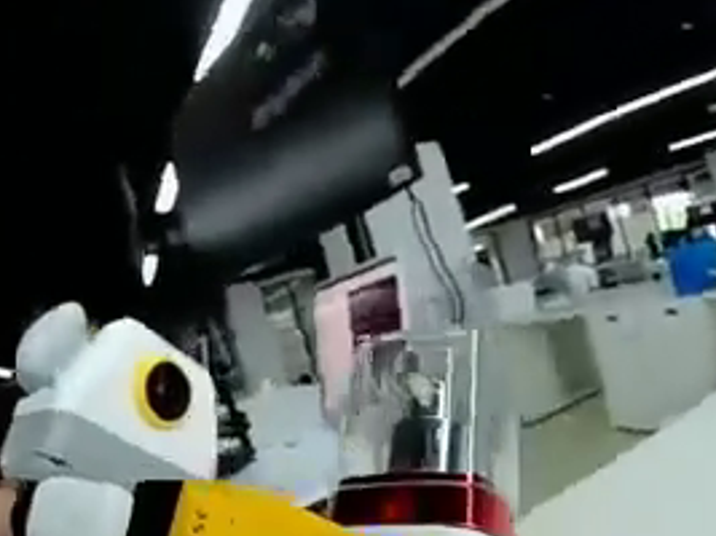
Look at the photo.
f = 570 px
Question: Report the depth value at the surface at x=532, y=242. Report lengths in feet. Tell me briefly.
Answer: Close to 18.5ft.

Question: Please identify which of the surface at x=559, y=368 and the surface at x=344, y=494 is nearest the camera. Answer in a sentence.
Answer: It looks like the surface at x=344, y=494 is nearer.

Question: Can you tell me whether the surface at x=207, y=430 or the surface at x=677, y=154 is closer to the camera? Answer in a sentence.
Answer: The surface at x=207, y=430 is closest.

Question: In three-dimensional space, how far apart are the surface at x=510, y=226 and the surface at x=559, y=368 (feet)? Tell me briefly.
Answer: About 7.4ft, straight-line.

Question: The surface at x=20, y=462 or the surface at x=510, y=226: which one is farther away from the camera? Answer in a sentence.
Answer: I think the surface at x=510, y=226.

